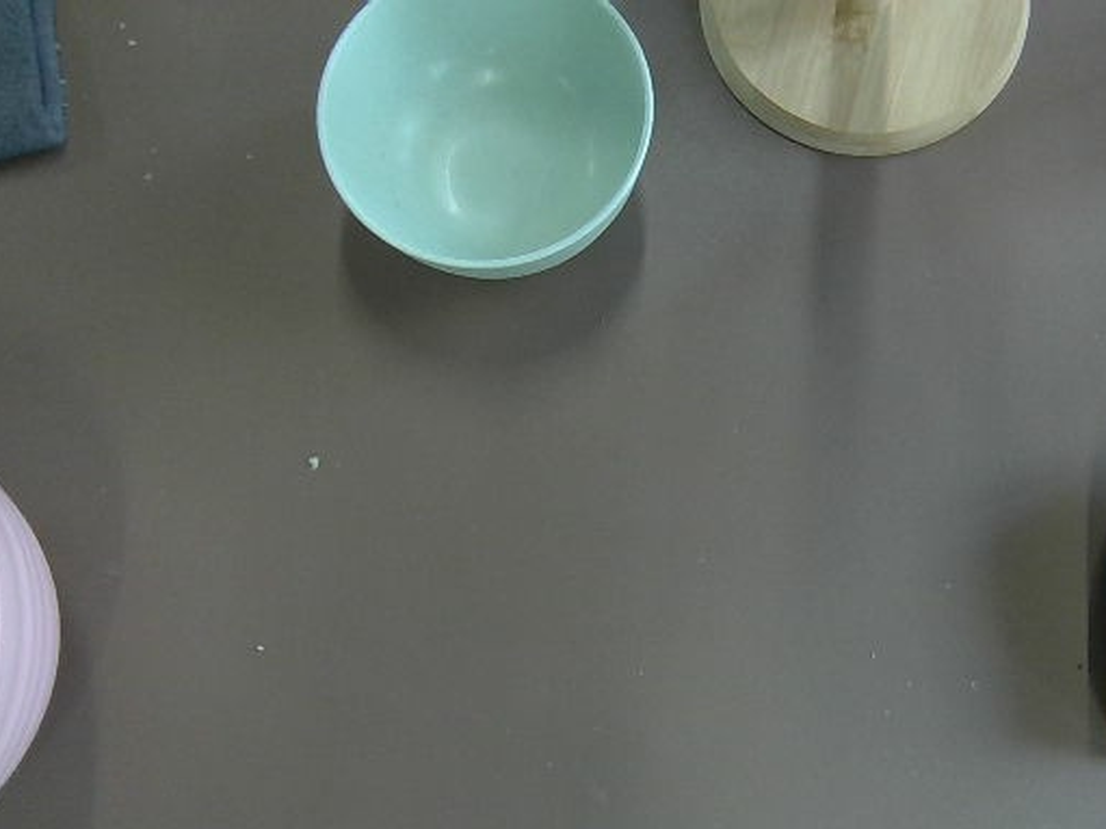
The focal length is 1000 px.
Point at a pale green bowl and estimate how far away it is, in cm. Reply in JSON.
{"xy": [485, 124], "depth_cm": 44.5}
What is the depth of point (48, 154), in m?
0.459
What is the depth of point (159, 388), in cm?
44.3
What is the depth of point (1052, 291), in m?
0.447
